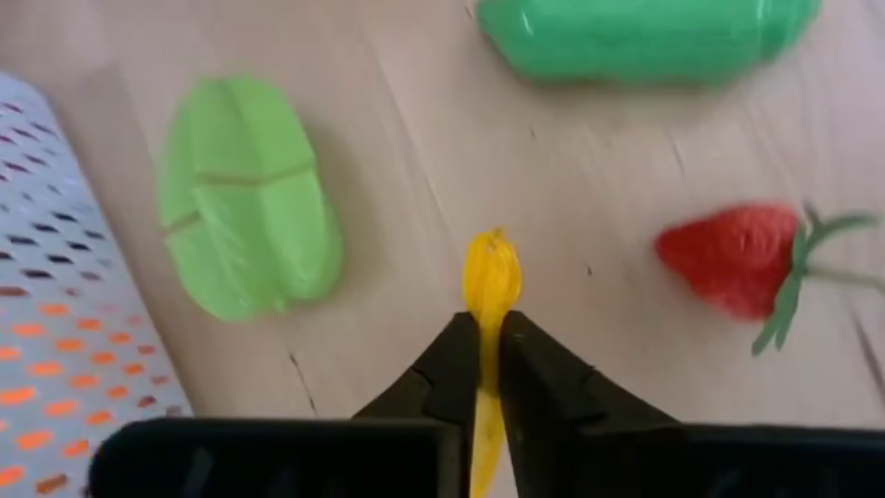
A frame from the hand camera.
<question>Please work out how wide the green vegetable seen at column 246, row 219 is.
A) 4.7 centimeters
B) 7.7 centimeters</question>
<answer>A)</answer>
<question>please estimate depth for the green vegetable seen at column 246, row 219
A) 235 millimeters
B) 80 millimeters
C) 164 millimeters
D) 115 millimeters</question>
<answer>D)</answer>
